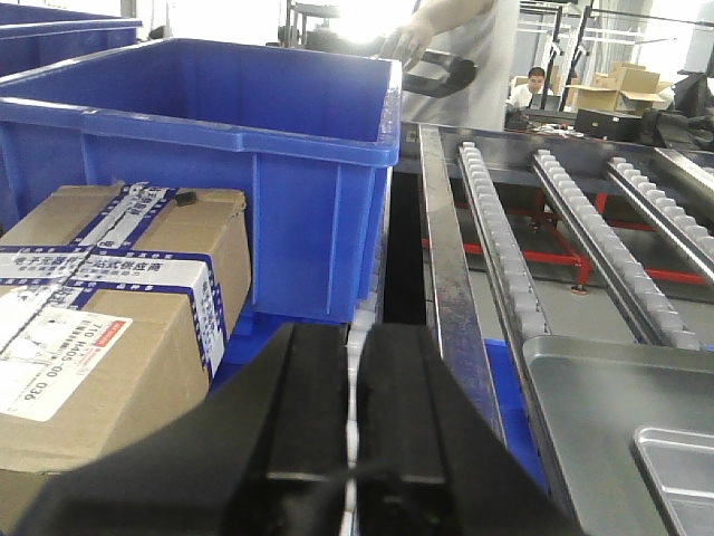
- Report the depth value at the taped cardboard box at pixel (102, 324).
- The taped cardboard box at pixel (102, 324) sits about 0.259 m away.
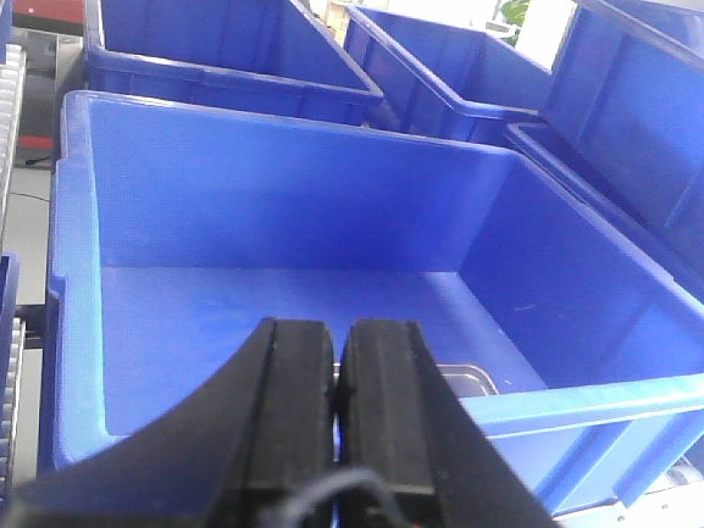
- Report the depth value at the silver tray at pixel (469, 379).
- The silver tray at pixel (469, 379) sits about 0.591 m away.
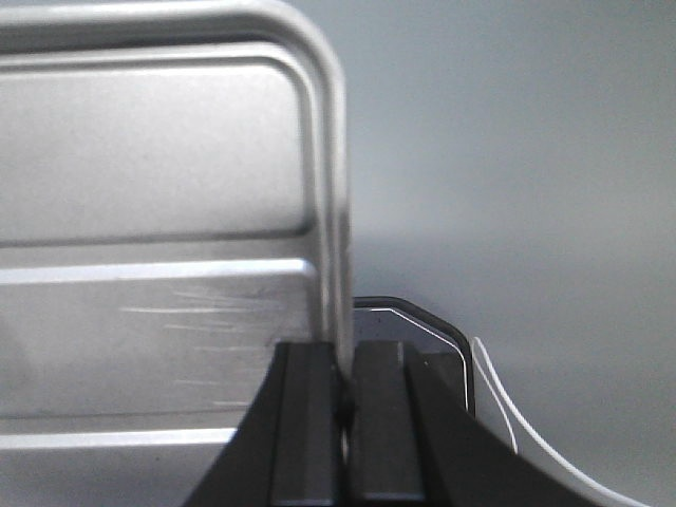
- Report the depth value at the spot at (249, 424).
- The spot at (249, 424) sits about 0.087 m away.
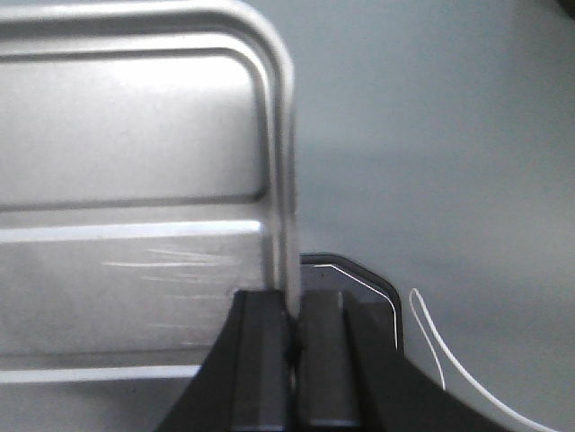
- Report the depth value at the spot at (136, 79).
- The spot at (136, 79) sits about 0.119 m away.
